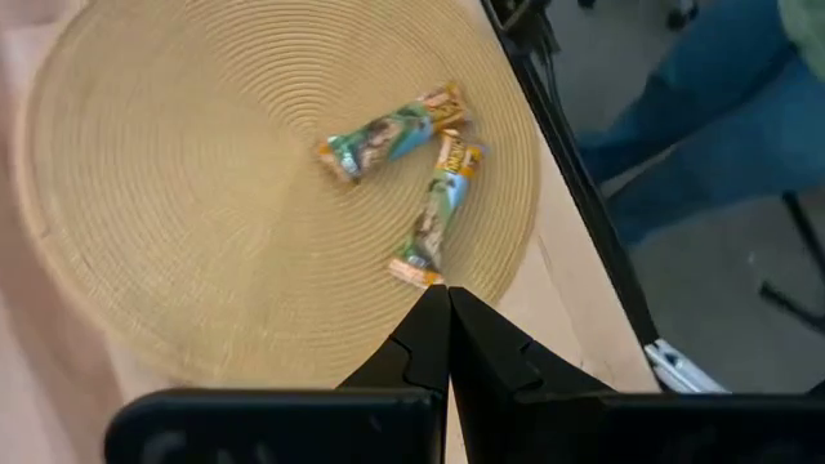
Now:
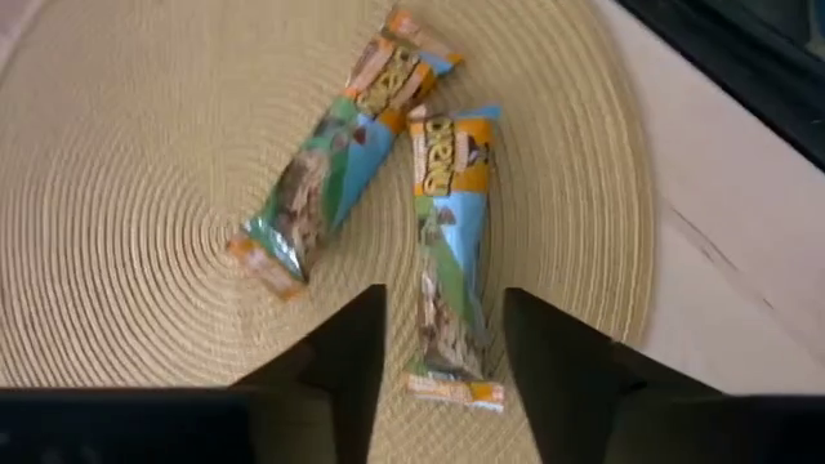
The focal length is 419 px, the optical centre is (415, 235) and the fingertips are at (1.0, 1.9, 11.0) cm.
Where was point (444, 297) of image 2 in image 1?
[439, 218]
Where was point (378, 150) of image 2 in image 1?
[425, 137]
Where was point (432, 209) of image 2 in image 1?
[444, 177]
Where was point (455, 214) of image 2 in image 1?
[456, 184]
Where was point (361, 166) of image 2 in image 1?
[415, 141]
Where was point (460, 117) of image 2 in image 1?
[470, 144]
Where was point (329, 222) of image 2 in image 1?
[387, 157]
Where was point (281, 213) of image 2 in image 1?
[364, 141]
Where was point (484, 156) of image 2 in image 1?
[475, 166]
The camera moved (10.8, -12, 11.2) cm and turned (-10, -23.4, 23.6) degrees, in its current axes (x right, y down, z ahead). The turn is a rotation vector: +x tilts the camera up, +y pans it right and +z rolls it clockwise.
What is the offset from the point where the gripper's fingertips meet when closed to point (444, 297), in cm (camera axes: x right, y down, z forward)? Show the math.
In image 1: (439, 218)
Lens distortion: small
Without the rotation = (439, 218) rotated by (10, 23.4, -23.6) degrees = (596, 90)
Shift in y = 90 - 297 = -207 px
Pixels from centre = 90 - 235 = -145 px
Depth = (focal length * move down - pixels from centre * move ahead) / shift = (419 * (-12) - (-145) * 11.2) / (-207) = (-5028 - (-1624)) / (-207) = -3404 / (-207) = 16.4 cm
Right of the camera = (x - centre x) * depth / focal length = (444 - 415) * 16.4 / 419 = 1.1 cm
Down from the camera = (y - centre y) * depth / focal length = (297 - 235) * 16.4 / 419 = 2.4 cm
Offset = (right, down, depth) - fingertips = (1.1, 2.4, 16.4) - (1.0, 1.9, 11.0) = (0.1, 0.5, 5.4) cm
If I closed now, would that point be between the fingertips? no
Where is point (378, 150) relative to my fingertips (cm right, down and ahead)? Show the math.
In image 1: (425, 137)
Lens distortion: small
Without the rotation = (425, 137) rotated by (10, 23.4, -23.6) degrees = (544, 12)
Shift in x = 544 - 378 = 166 px
Pixels from centre = 544 - 415 = 129 px
Depth = (focal length * move right - pixels from centre * move ahead) / shift = (419 * 10.8 - 129 * 11.2) / 166 = (4525.2 - 1444.8) / 166 = 3080.4 / 166 = 18.6 cm
Right of the camera = (x - centre x) * depth / focal length = (378 - 415) * 18.6 / 419 = -1.6 cm
Down from the camera = (y - centre y) * depth / focal length = (150 - 235) * 18.6 / 419 = -3.8 cm
Offset = (right, down, depth) - fingertips = (-1.6, -3.8, 18.6) - (1.0, 1.9, 11.0) = (-2.6, -5.7, 7.6) cm
If I closed now, would that point be between the fingertips? no
